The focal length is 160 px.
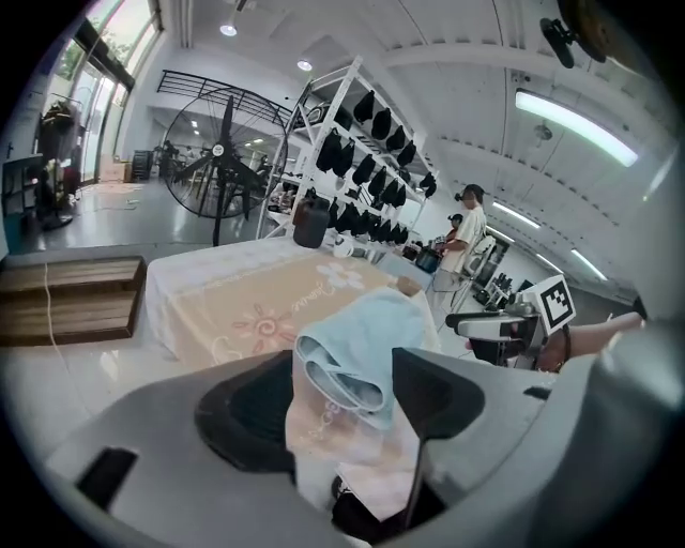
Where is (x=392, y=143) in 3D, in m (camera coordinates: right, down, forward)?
(0.423, -1.127, 1.181)

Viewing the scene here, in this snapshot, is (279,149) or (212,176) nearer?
(212,176)

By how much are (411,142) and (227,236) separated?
7.150 feet

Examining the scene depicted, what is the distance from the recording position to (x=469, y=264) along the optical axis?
1331mm

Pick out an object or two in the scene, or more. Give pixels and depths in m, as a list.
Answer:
- person [469, 225]: 1.208 m

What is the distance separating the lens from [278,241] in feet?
2.097

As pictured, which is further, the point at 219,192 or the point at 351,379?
the point at 219,192

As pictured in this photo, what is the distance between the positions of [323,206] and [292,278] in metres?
0.376

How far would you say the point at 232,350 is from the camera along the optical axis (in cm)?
19.5

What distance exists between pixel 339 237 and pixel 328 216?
10.5cm

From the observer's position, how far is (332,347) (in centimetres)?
21.7

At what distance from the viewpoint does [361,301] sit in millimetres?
391

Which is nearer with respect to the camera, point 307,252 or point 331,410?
point 331,410

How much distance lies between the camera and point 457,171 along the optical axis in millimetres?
3118

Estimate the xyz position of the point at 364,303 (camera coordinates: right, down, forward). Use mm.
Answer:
(48, 77, 379)

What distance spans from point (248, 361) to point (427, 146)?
370.8 centimetres

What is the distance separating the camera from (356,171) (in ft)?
3.786

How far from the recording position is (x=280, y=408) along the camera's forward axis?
0.066 meters
